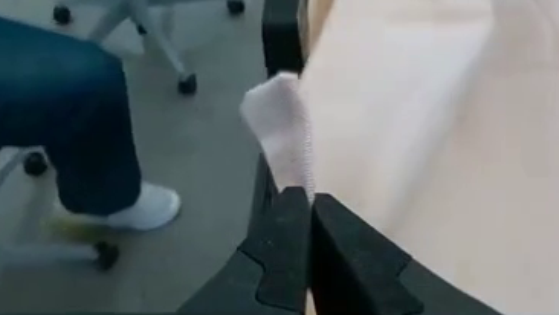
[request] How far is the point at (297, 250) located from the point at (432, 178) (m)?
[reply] 0.238
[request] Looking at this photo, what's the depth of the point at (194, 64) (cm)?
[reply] 152.9
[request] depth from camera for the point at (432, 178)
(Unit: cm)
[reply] 29.8
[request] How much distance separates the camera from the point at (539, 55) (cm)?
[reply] 34.7
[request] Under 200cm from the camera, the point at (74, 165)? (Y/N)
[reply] Y.
